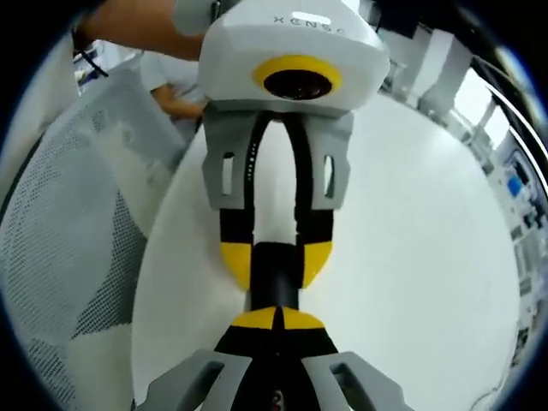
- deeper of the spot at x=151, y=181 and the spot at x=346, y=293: the spot at x=151, y=181
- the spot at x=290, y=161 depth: 0.219 metres
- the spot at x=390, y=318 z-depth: 0.135 metres
